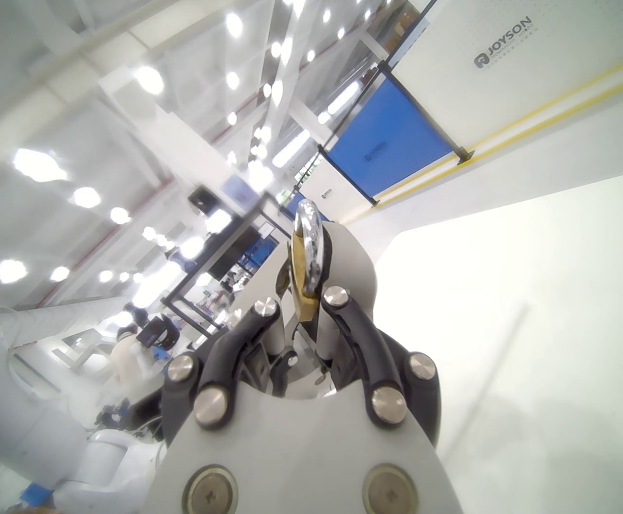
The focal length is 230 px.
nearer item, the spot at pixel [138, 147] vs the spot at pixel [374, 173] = spot at pixel [374, 173]
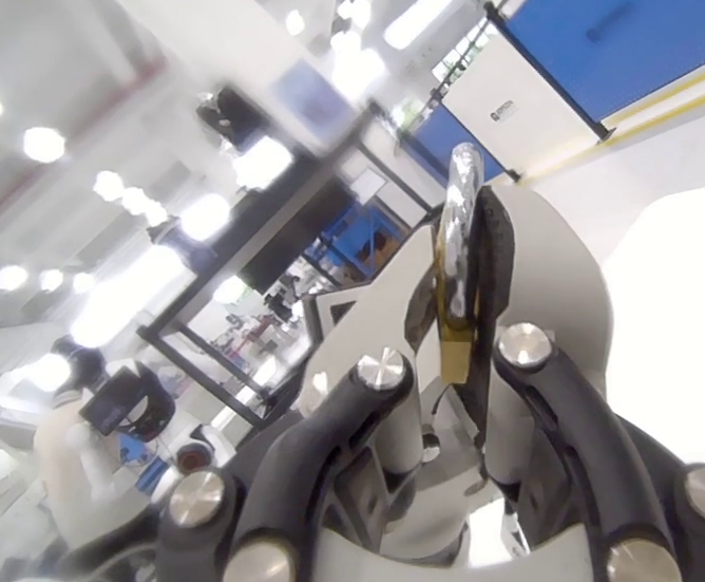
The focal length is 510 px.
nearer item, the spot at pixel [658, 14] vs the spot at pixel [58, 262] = spot at pixel [658, 14]
